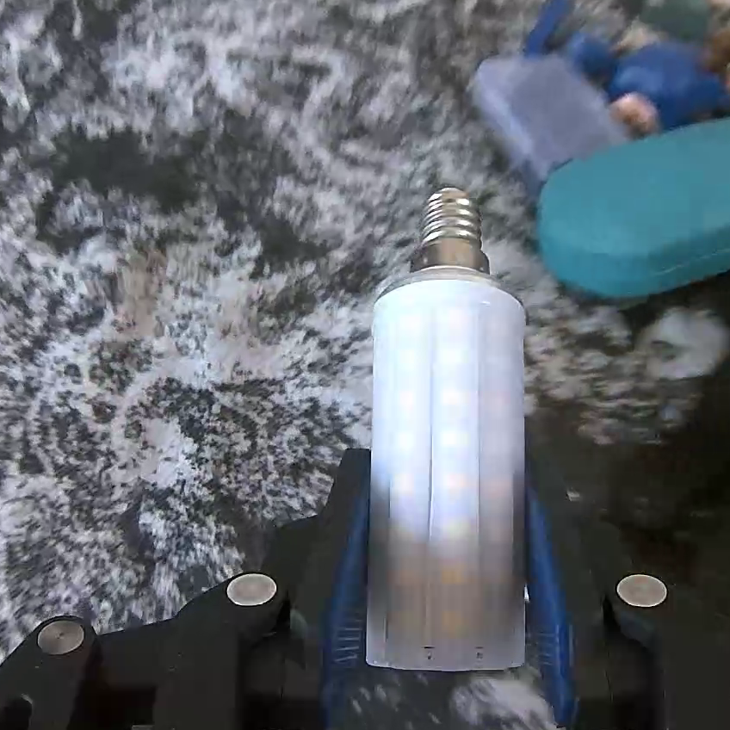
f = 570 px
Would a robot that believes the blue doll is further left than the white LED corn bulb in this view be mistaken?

Yes.

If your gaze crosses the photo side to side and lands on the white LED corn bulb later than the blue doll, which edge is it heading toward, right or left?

Left.

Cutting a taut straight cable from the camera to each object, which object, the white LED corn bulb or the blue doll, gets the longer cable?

The blue doll.

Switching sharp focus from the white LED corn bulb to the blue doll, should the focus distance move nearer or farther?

Farther.

